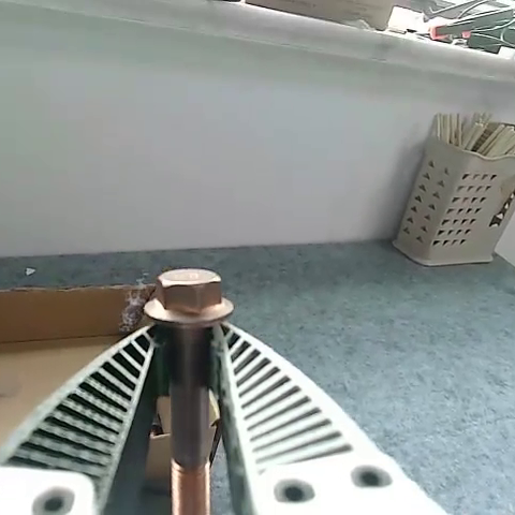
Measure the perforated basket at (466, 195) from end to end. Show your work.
Real size ≈ 15.2 cm
Edge pixels: (446, 264), (482, 157)
Apparent size = √((482 − 446)² + (264 − 157)²) = 113 px
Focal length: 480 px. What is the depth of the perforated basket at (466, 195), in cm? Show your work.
Depth = focal length × real size ÷ apparent size = 480 × 15.2 ÷ 113 = 64.6 cm
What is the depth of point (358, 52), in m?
0.512
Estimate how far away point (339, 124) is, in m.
0.572
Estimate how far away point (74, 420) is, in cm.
9.3
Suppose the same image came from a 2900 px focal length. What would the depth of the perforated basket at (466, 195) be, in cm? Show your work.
Depth = focal length × real size ÷ apparent size = 2900 × 15.2 ÷ 113 = 390.1 cm
